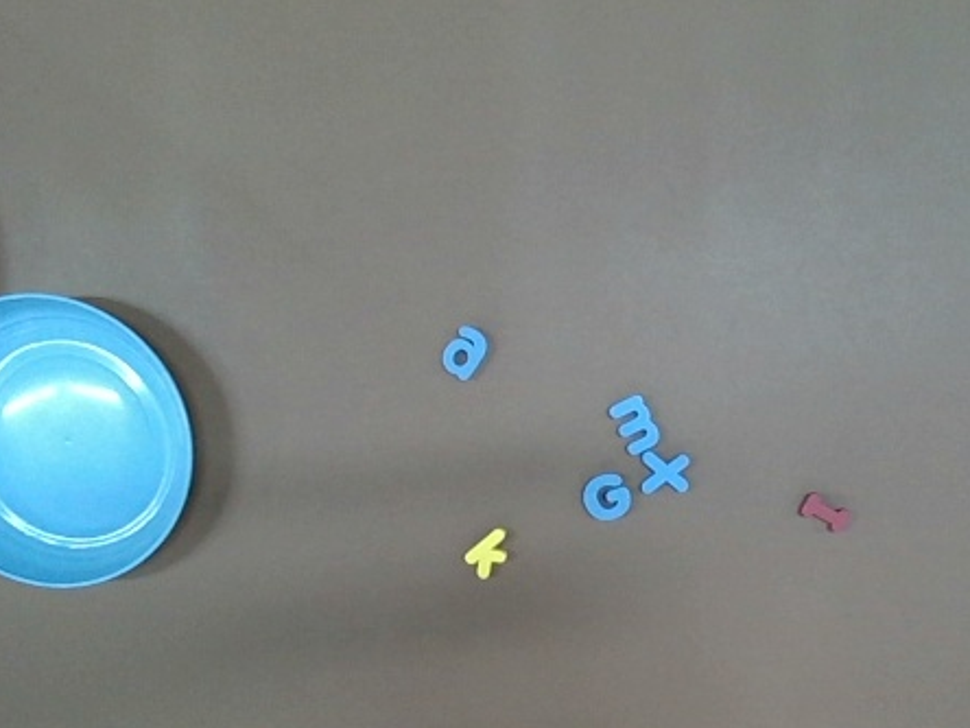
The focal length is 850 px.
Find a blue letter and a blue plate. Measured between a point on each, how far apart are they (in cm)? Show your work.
Blue letter: at (604, 495), depth ≈ 57.8 cm
Blue plate: at (51, 447), depth ≈ 58.2 cm
Gap across the image ≈ 38.6 cm
Depth gap = 58.2 - 57.8 = 0.4 cm
Straight-line distance = √(gap across the image² + depth gap²) = √(38.6² + 0.4²) = 38.6 cm
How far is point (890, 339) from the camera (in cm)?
55.8
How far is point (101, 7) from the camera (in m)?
0.539
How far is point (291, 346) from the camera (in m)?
0.570
